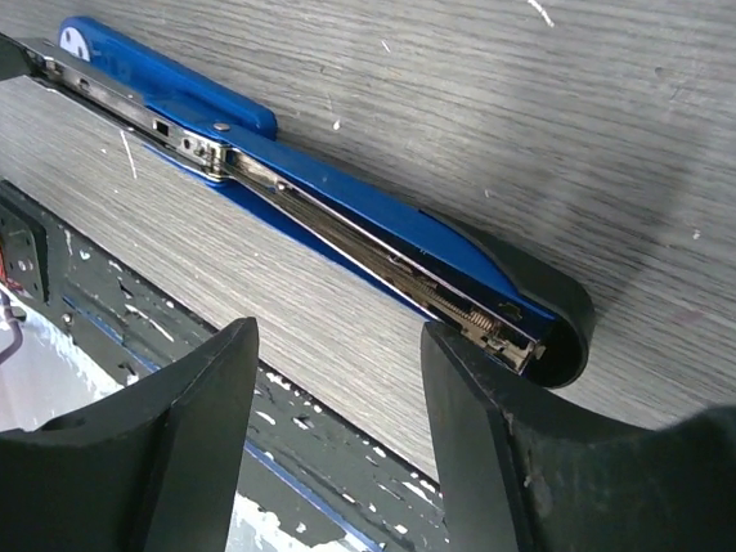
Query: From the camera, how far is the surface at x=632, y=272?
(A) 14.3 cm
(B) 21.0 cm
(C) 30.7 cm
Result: (A) 14.3 cm
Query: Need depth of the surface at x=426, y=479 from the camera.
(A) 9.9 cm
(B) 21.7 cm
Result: (B) 21.7 cm
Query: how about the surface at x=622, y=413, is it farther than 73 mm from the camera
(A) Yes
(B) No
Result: (A) Yes
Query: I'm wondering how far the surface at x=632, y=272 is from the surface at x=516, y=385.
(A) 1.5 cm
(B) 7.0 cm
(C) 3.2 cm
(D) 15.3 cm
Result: (B) 7.0 cm
